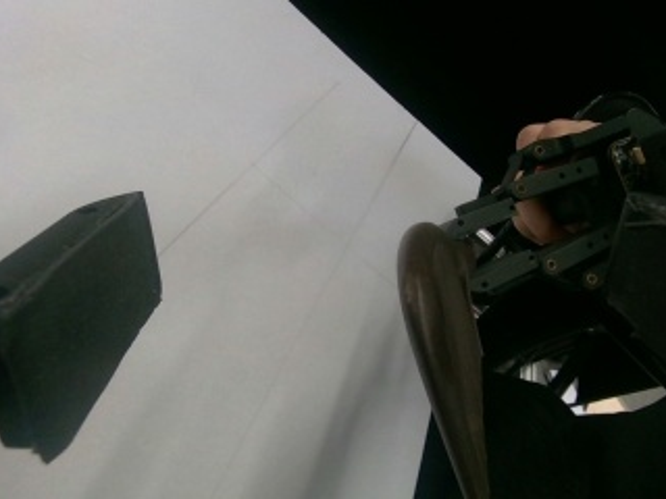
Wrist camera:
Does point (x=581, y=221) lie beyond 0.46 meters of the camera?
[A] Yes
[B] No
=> [B]
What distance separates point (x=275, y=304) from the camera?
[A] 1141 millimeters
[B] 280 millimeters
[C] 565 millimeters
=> [B]
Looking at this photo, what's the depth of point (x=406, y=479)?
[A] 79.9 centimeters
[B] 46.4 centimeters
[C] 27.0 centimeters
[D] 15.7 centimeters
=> [C]
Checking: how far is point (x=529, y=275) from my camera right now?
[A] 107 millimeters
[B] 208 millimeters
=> [B]
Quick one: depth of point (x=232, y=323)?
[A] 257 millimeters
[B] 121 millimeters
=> [A]
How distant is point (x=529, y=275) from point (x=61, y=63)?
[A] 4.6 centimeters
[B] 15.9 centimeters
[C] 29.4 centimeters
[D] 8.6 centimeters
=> [C]
